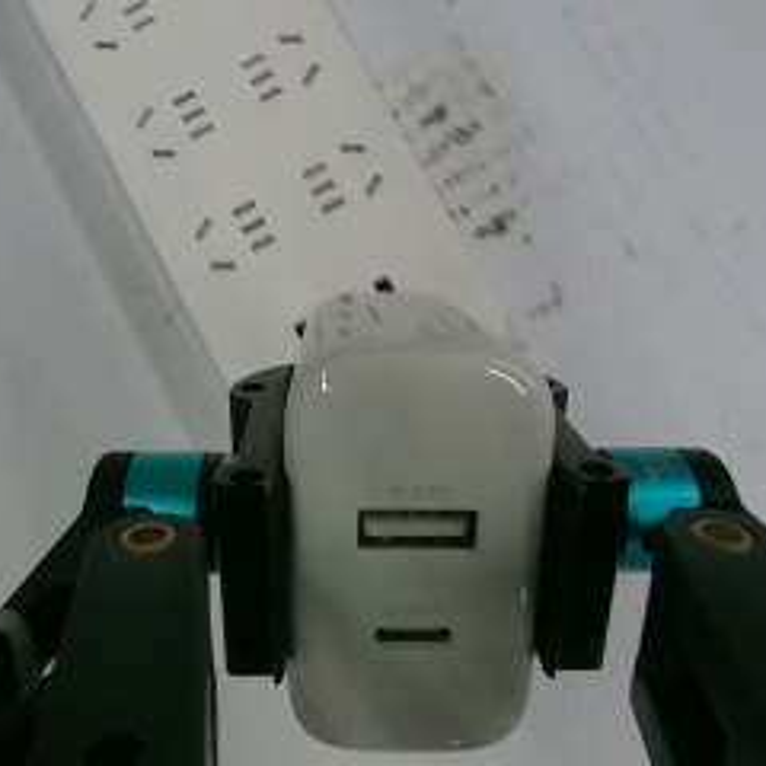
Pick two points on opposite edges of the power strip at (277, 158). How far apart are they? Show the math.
Actual size ≈ 8.4 cm
Endpoints: (148, 230), (380, 103)
Apparent size = √((380 − 148)² + (230 − 103)²) = 264 px
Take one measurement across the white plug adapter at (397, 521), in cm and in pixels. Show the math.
Actual size ≈ 2.9 cm
Endpoints: (292, 521), (540, 521)
Apparent size = 540 − 292 = 248 px
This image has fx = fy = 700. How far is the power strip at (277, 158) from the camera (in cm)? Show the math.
Distance = focal length × actual size / apparent size = 700 × 8.4 / 264 = 22.3 cm
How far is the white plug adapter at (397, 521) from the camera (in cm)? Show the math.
Distance = focal length × actual size / apparent size = 700 × 2.9 / 248 = 8.2 cm
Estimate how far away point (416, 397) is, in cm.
7.6
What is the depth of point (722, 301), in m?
0.239
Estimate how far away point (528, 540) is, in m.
0.081
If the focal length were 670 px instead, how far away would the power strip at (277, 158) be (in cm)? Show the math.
Distance = focal length × actual size / apparent size = 670 × 8.4 / 264 = 21.3 cm
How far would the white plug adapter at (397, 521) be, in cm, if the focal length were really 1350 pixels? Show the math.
Distance = focal length × actual size / apparent size = 1350 × 2.9 / 248 = 15.8 cm
